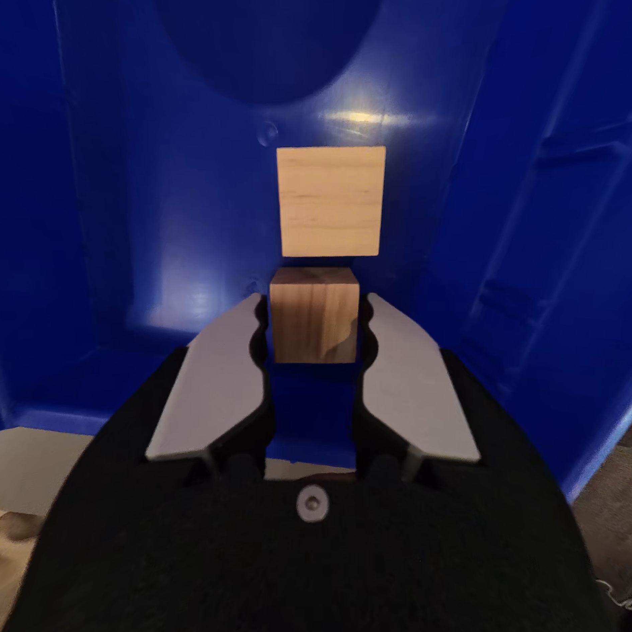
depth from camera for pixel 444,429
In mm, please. Its depth is about 66 millimetres.
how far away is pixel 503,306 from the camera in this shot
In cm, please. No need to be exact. Depth: 10 centimetres.
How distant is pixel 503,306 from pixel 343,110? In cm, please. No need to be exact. I get 11 centimetres.
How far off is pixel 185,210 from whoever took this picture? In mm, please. Maybe 141 millimetres.
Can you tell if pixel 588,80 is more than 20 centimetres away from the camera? no
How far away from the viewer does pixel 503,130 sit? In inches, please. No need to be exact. Looks like 4 inches.
